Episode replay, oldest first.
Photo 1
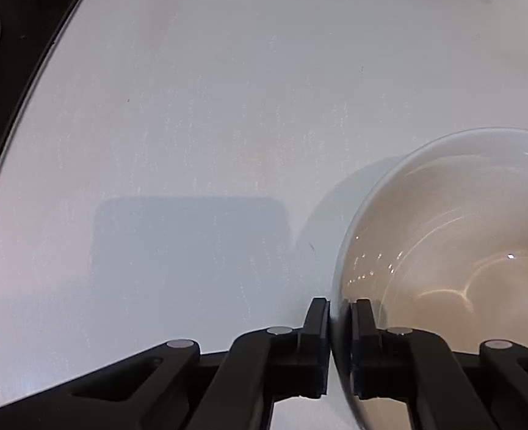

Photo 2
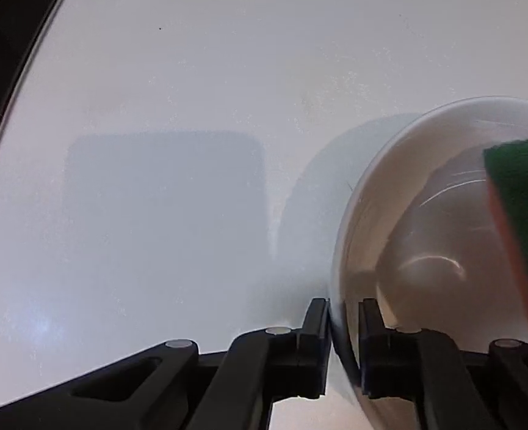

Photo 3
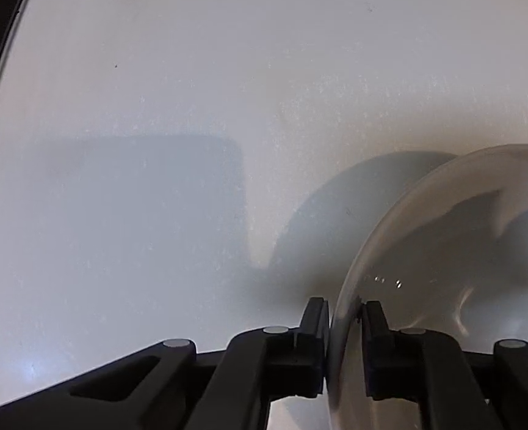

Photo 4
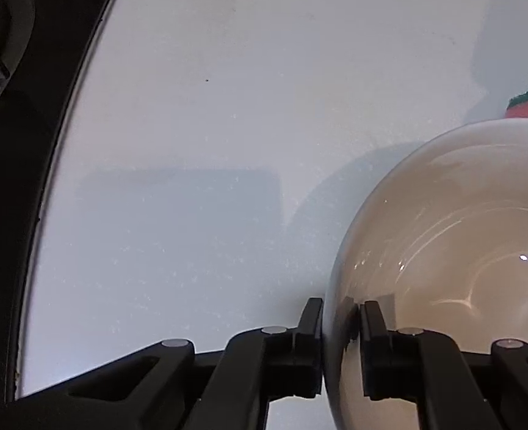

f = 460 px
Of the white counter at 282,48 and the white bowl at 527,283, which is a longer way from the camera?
white counter
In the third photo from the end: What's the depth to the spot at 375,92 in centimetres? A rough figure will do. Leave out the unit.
25
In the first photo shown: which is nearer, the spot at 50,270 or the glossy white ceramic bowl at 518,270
glossy white ceramic bowl at 518,270
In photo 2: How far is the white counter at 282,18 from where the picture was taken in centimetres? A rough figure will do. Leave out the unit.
26
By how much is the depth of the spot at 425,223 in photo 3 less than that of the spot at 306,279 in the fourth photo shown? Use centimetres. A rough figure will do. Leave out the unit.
4
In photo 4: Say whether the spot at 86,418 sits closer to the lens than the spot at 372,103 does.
Yes
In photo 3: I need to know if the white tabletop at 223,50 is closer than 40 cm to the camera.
Yes
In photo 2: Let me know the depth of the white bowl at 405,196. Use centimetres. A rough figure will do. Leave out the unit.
16
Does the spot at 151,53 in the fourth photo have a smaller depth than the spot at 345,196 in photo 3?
No
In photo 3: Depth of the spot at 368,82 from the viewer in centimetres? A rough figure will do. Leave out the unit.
24
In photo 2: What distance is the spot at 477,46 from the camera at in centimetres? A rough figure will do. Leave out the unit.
26
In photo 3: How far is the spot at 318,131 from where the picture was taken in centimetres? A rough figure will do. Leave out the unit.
23
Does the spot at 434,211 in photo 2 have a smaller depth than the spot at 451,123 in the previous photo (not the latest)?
Yes
